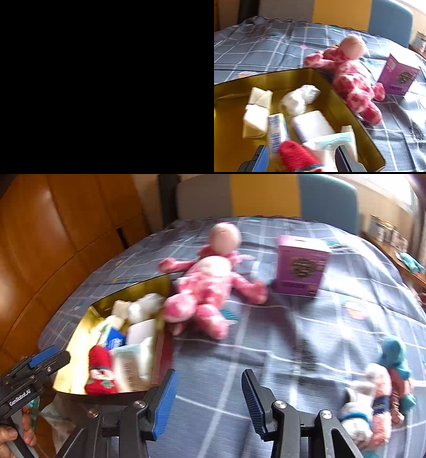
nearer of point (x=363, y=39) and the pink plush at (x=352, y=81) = pink plush at (x=352, y=81)
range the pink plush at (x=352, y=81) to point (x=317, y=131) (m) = 0.12
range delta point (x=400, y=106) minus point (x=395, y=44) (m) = -0.41
